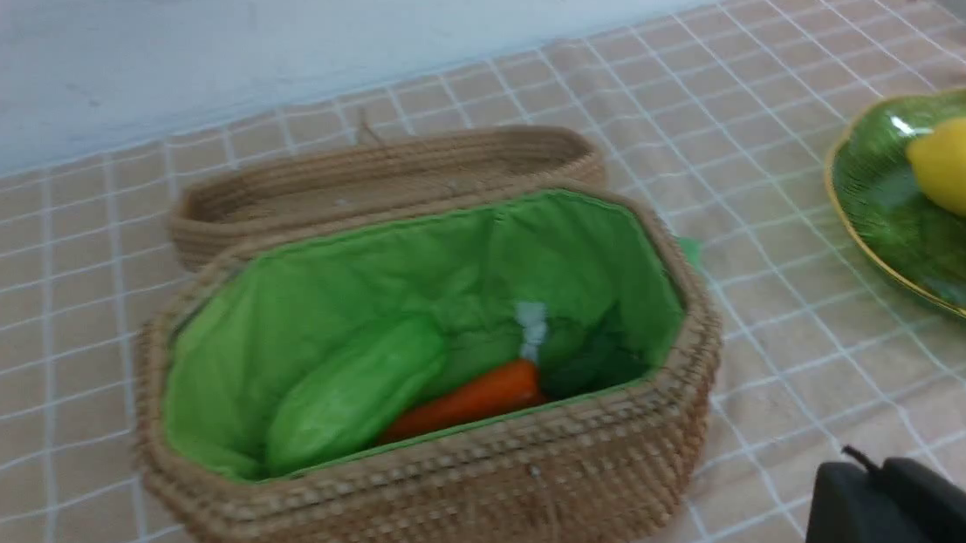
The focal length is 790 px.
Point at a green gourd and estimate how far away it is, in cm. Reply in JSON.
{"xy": [347, 400], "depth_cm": 40.6}
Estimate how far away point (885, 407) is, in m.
0.487
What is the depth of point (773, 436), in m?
0.476
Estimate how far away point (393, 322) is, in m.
0.449
